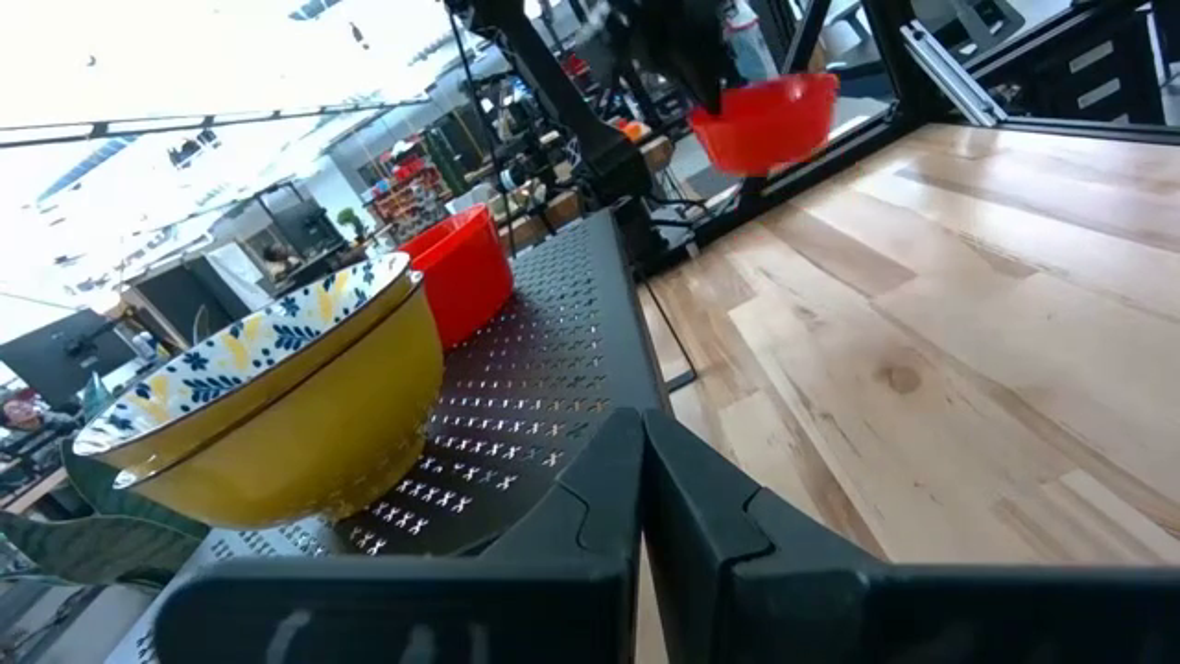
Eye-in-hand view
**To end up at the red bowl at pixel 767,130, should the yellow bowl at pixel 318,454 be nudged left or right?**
right

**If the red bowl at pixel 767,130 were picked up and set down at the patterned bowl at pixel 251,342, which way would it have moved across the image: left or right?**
left

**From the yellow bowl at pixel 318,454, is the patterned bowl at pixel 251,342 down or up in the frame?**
up

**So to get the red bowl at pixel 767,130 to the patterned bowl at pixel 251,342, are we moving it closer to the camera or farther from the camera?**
closer

